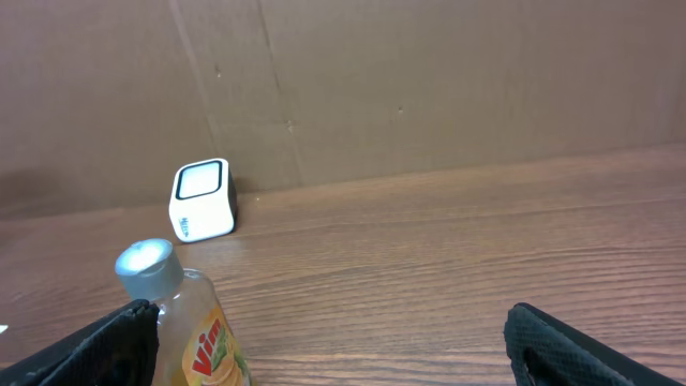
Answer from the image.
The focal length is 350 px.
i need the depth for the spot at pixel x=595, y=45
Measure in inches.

roughly 19.7 inches

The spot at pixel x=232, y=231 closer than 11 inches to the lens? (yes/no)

no

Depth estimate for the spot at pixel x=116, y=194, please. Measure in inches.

roughly 28.6 inches

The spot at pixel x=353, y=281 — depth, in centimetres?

roughly 38.8 centimetres

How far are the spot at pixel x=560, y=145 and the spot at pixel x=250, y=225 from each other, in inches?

roughly 20.5 inches

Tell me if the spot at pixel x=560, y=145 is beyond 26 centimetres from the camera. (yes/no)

yes

